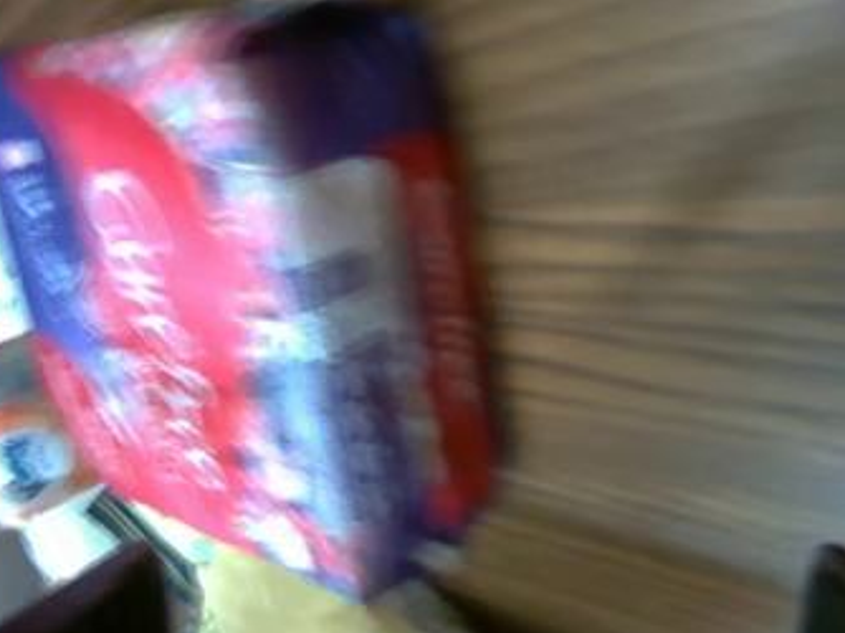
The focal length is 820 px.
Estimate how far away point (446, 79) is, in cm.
18.4
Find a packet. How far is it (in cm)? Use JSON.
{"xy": [211, 150], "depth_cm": 14.7}
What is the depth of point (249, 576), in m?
0.242
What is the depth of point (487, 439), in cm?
20.7
